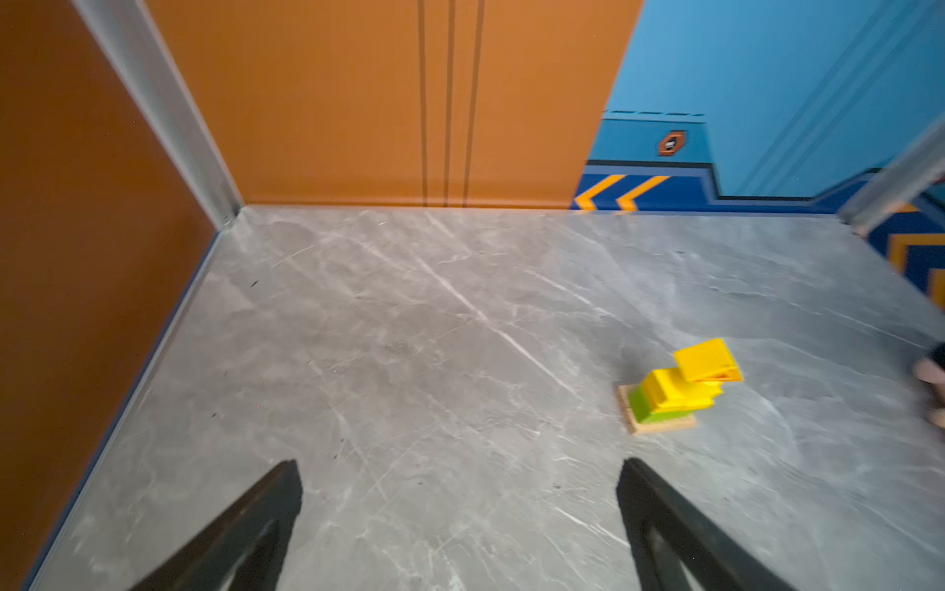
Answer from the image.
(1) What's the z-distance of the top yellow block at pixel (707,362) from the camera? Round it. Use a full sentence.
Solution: Seen from the camera, the top yellow block at pixel (707,362) lies at a depth of 31 cm.
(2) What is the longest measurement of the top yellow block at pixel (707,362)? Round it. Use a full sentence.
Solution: The physical length of the top yellow block at pixel (707,362) comes to roughly 5 cm.
